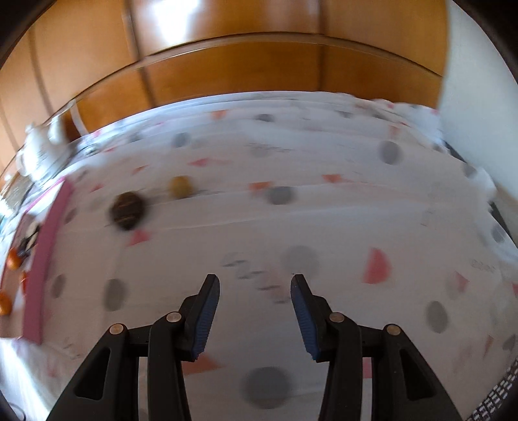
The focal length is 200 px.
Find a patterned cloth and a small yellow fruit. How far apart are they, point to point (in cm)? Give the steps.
Patterned cloth: at (342, 190), depth ≈ 19.6 cm
Small yellow fruit: at (180, 186), depth ≈ 19.5 cm
Offset across the image ≈ 17.1 cm
Depth offset = 19.6 - 19.5 = 0.1 cm
Distance = √(offset across the image² + depth offset²) = √(17.1² + 0.1²) = 17.1 cm
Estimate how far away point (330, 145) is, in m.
0.231
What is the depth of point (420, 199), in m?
0.178
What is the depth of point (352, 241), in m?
0.159
